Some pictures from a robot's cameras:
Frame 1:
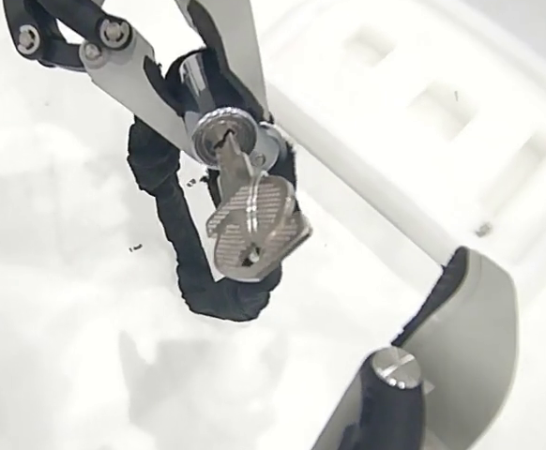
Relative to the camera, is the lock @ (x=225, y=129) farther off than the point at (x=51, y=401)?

no

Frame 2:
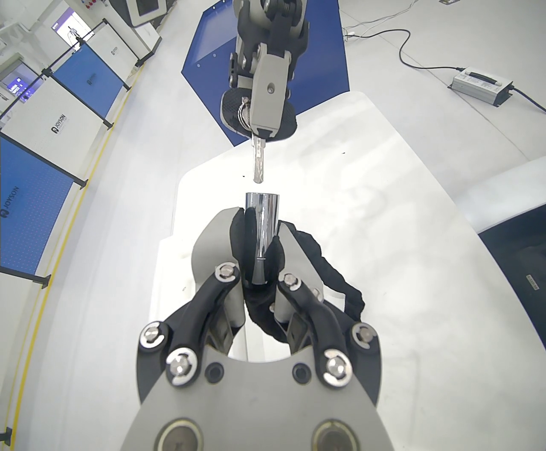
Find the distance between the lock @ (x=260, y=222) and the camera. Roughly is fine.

11 centimeters

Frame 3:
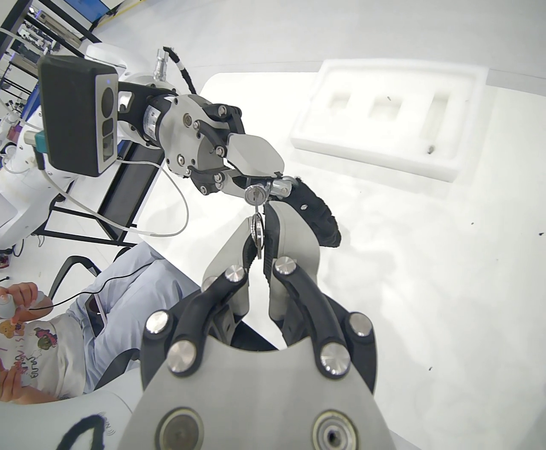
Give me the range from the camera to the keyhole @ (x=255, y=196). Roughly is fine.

16 centimeters

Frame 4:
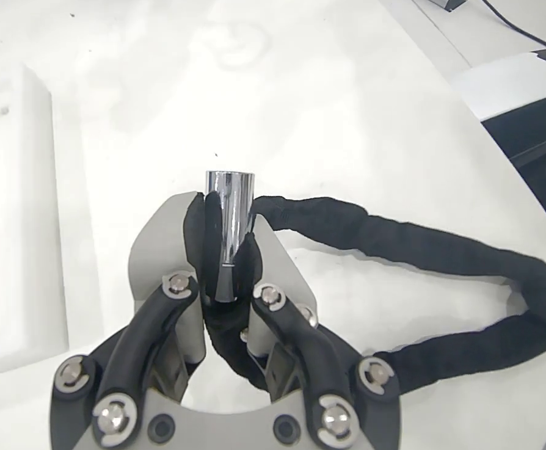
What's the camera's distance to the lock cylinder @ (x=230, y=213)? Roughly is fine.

11 centimeters

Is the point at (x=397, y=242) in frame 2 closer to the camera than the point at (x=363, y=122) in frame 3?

yes

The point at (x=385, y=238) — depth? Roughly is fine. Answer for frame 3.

35 centimeters

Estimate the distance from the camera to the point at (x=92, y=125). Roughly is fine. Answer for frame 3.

12 centimeters

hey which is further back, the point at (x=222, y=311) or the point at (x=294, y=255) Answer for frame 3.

the point at (x=294, y=255)

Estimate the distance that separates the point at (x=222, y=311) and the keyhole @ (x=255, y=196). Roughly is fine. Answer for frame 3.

10 centimeters

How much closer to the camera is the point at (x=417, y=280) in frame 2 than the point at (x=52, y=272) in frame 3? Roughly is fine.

177 centimeters

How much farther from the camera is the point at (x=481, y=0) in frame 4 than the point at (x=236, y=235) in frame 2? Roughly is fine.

109 centimeters

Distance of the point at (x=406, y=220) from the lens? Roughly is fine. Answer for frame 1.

42 centimeters

